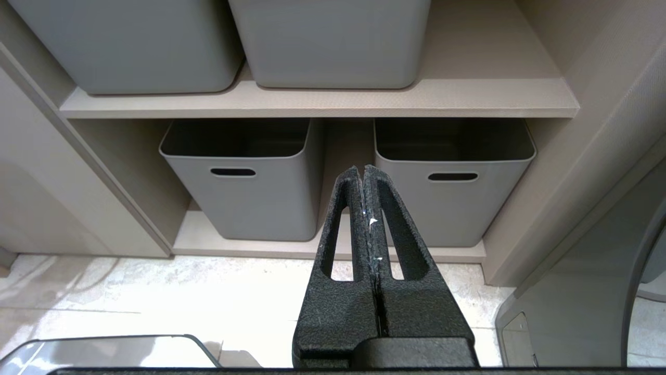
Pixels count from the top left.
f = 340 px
Could you estimate how far pixel (x=192, y=281) is from the camera in millimetres?
Answer: Approx. 790 mm
the depth at pixel (x=381, y=32) in millimetres?
Answer: Approx. 397 mm
Please tell me the depth of pixel (x=127, y=201) as seen from the camera. In millimetres, please.
Answer: Approx. 645 mm
Now find how far pixel (x=381, y=32) is from pixel (x=321, y=104). In millimetres, please.
Answer: Approx. 122 mm
the depth at pixel (x=154, y=273) in millimetres?
Answer: Approx. 805 mm
What is the depth value of pixel (x=281, y=65) in millimetres?
Answer: Approx. 448 mm
